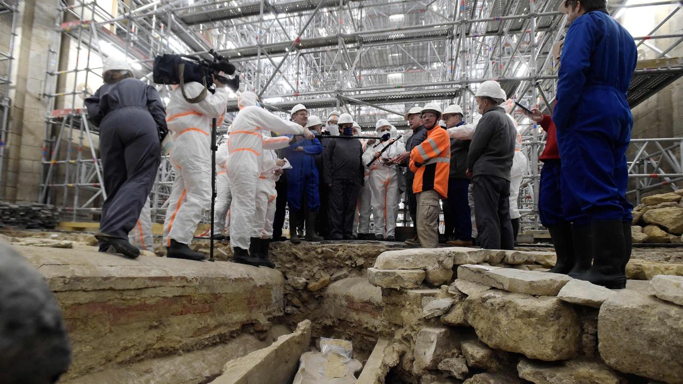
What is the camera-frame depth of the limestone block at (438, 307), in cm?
266.6
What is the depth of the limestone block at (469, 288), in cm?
263.9
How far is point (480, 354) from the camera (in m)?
2.23
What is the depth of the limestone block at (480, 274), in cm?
270.1
